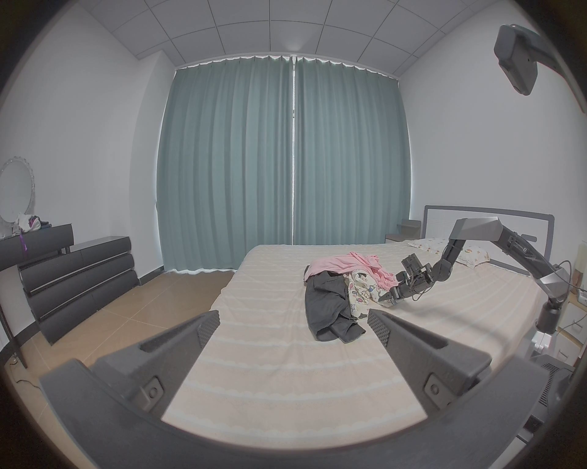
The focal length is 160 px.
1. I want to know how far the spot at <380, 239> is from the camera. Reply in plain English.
The spot at <380, 239> lies at roughly 192.0 cm from the camera.
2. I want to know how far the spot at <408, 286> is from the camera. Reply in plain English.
The spot at <408, 286> lies at roughly 43.4 cm from the camera.
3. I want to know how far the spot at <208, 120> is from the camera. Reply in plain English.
The spot at <208, 120> lies at roughly 148.4 cm from the camera.
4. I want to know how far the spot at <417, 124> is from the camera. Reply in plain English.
The spot at <417, 124> lies at roughly 148.3 cm from the camera.
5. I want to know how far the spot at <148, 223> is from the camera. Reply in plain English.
The spot at <148, 223> lies at roughly 144.2 cm from the camera.
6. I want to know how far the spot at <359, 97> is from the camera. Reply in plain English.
The spot at <359, 97> lies at roughly 157.4 cm from the camera.
